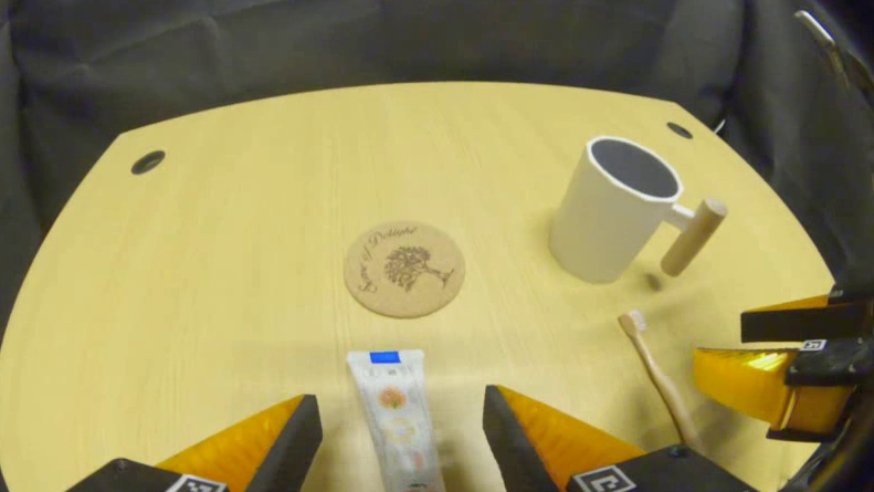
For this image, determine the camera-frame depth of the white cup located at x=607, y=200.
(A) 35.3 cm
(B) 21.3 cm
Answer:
(B) 21.3 cm
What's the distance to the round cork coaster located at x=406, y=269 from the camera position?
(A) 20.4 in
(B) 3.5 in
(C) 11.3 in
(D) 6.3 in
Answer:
(C) 11.3 in
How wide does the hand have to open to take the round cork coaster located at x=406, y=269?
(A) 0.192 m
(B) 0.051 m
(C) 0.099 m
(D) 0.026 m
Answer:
(C) 0.099 m
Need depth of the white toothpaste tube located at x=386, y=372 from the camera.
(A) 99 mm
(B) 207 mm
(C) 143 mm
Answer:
(B) 207 mm
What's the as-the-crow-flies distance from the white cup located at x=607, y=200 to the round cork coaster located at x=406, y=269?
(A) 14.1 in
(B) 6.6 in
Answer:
(B) 6.6 in
